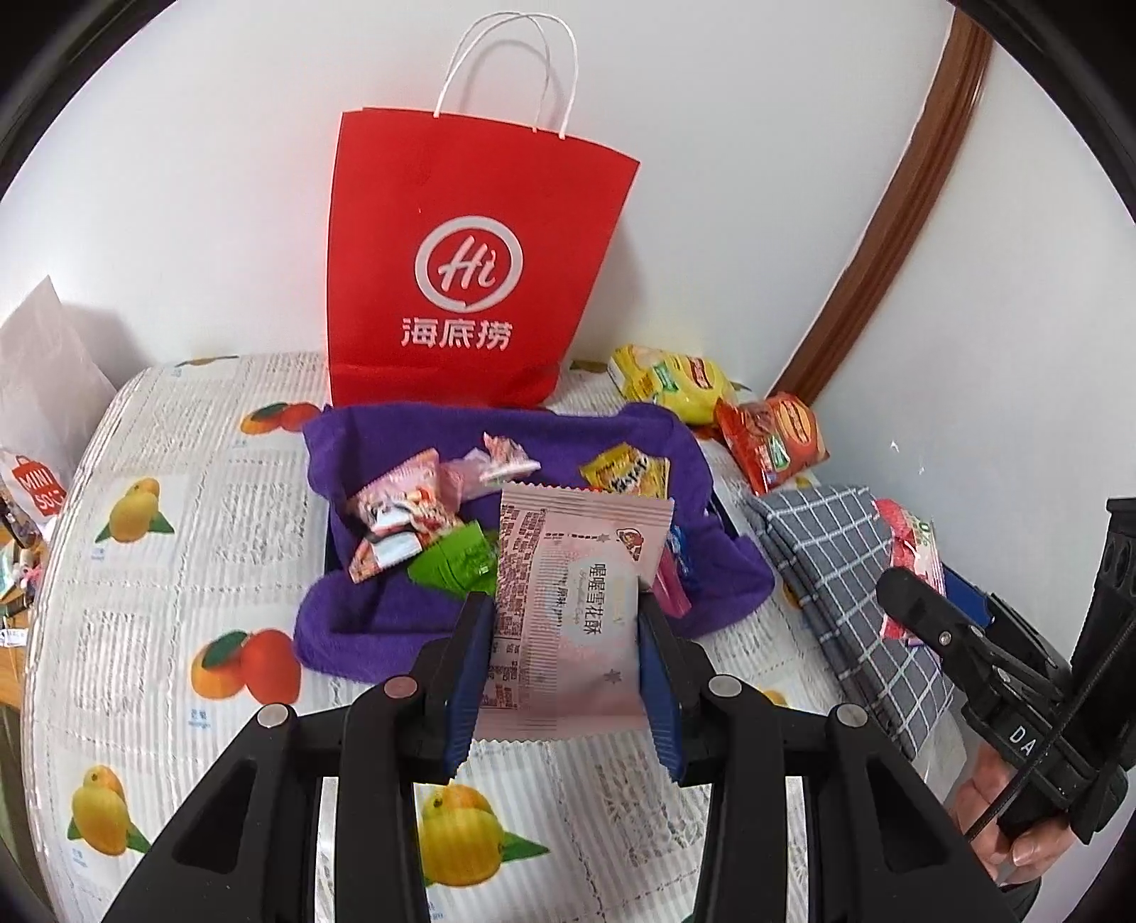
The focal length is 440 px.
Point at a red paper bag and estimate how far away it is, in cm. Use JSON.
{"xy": [471, 232], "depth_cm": 28.1}
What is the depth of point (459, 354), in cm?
36.9
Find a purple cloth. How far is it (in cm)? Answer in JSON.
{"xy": [348, 440], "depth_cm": 31.3}
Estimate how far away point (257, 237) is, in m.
0.301
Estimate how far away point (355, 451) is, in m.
0.319
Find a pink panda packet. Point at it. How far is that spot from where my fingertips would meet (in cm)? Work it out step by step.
Where the fingertips would meet: pixel (559, 606), depth ≈ 13.1 cm
Pink panda packet: pixel (577, 552), depth ≈ 11.7 cm
Ahead = object depth - fingertip depth = 11.7 - 13.1 = -1.4 cm
Right of the fingertips ≈ 0.5 cm
Down from the fingertips ≈ -1.9 cm
Straight-line distance = sqrt(ahead^2 + right^2 + down^2) = sqrt((-1.4)^2 + 0.5^2 + (-1.9)^2) = 2.4 cm
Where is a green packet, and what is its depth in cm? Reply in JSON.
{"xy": [459, 565], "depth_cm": 25.1}
